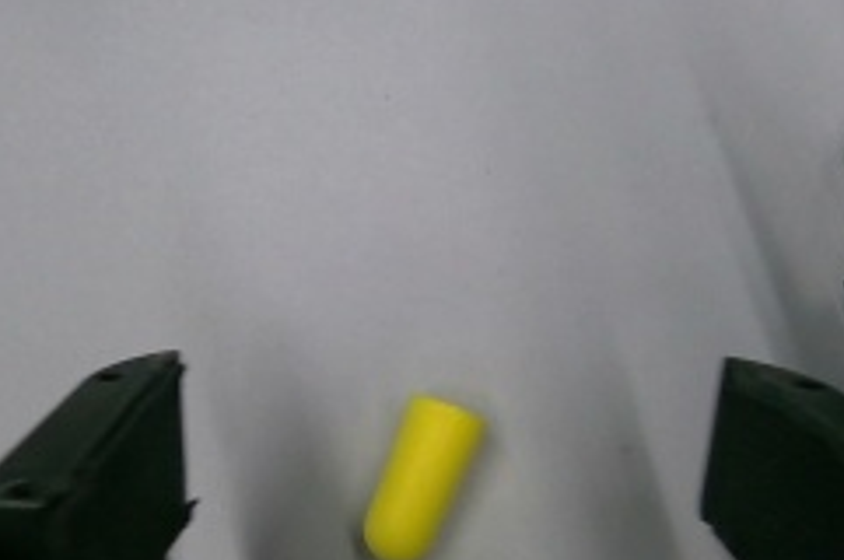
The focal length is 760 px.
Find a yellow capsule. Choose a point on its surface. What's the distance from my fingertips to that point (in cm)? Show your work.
Where the fingertips would meet: at (430, 387), depth ≈ 11.2 cm
Yellow capsule: at (425, 481), depth ≈ 10.9 cm
Ahead = object depth − fingertip depth = 10.9 − 11.2 = -0.3 cm
Right of the fingertips ≈ -0.1 cm
Down from the fingertips ≈ 1.3 cm
Distance = √(ahead² + right² + down²) = √((-0.3)² + (-0.1)² + 1.3²) = 1.3 cm
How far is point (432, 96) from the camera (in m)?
0.134
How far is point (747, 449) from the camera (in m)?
0.082
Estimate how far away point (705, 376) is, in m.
0.120
